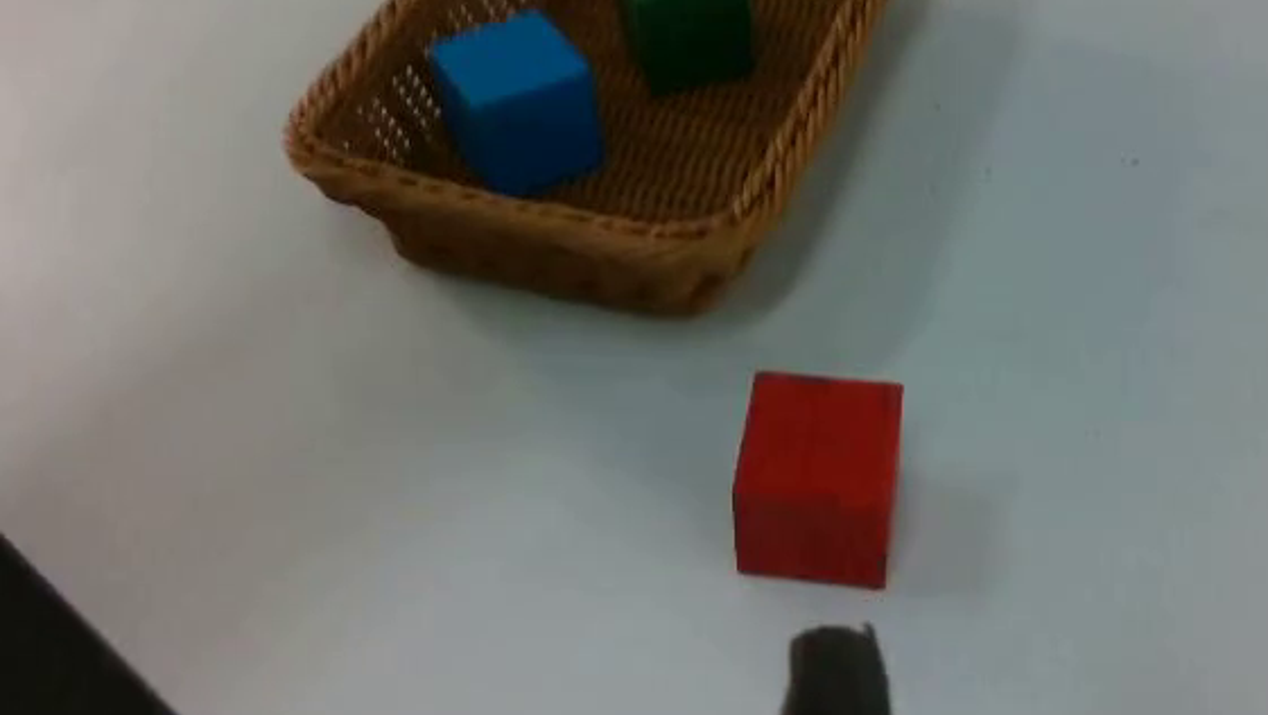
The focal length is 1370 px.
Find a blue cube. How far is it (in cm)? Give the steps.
Position in the image: (520, 102)
Edges: (494, 24), (548, 187)
Size in pixels = sqrt((548 - 494)^2 + (187 - 24)^2) = 172 px
True size: about 6.9 cm
Depth = focal length * true size / size in pixels = 1370 * 6.9 / 172 = 55.0 cm
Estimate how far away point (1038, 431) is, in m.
0.490
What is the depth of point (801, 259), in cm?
55.4
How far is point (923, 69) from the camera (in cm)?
63.1
